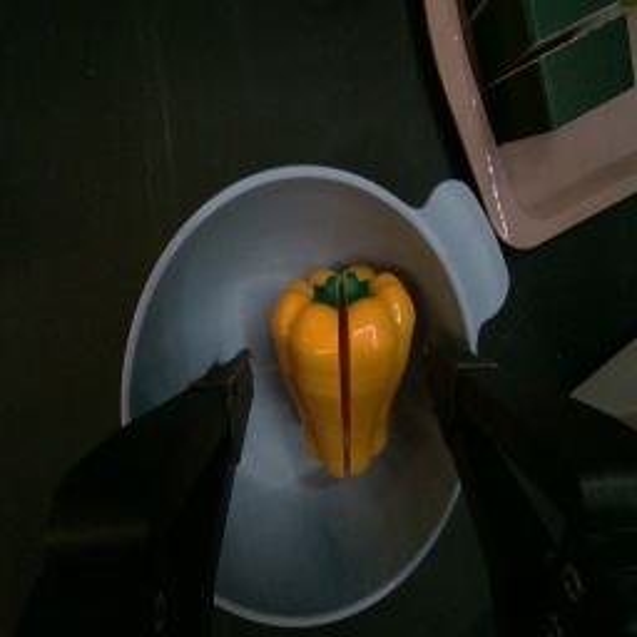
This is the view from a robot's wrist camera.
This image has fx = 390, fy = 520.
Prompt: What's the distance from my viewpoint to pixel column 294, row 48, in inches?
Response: 6.9 inches

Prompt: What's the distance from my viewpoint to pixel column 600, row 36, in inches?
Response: 5.6 inches

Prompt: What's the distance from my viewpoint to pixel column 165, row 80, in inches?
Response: 6.7 inches

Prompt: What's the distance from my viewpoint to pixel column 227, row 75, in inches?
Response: 6.8 inches

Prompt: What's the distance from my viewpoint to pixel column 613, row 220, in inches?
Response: 7.8 inches

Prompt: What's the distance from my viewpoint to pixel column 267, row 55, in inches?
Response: 6.8 inches

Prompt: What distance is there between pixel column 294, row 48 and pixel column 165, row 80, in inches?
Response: 2.3 inches

